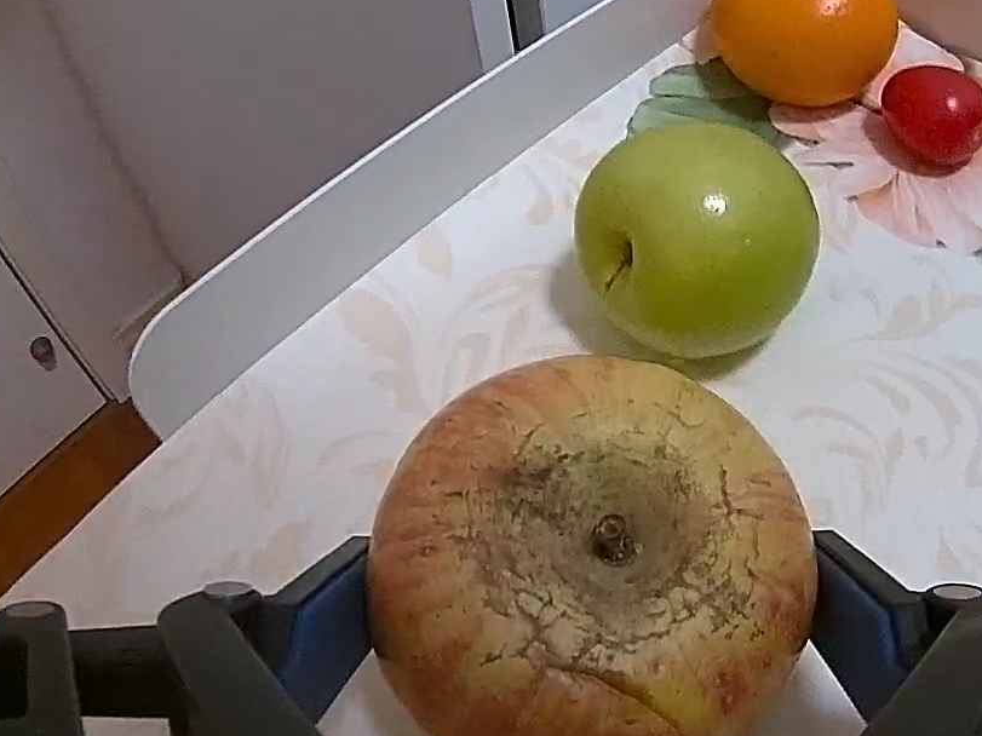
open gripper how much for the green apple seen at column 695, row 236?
2.1 in
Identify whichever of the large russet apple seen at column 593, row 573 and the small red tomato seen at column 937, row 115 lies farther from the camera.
The small red tomato
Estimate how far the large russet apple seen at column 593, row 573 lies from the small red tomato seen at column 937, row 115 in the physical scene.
7.2 in
